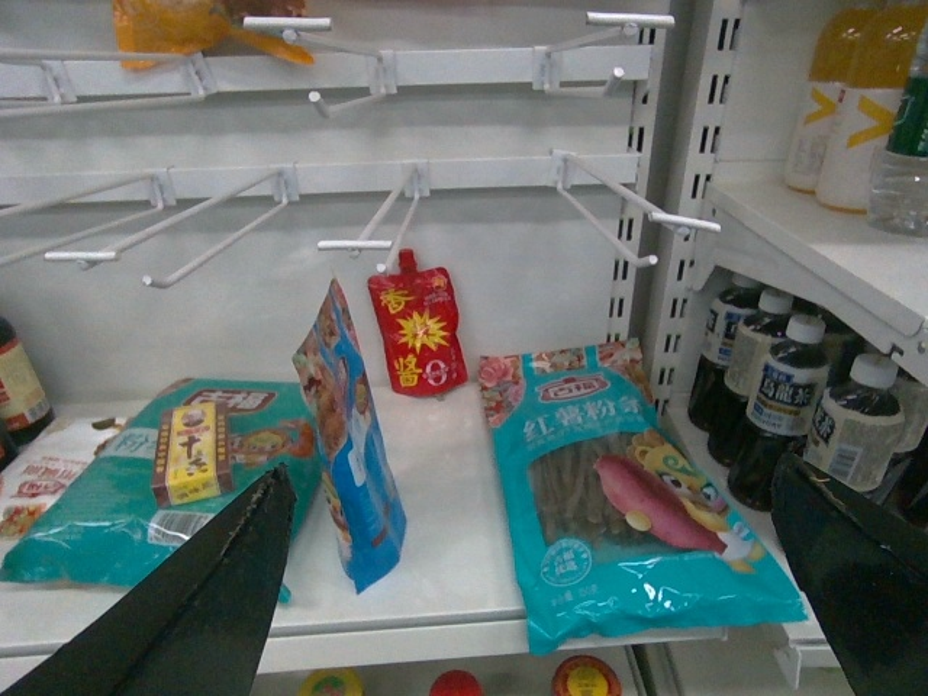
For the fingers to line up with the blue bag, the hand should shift 4 inches left.
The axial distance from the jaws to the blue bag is 10 inches.
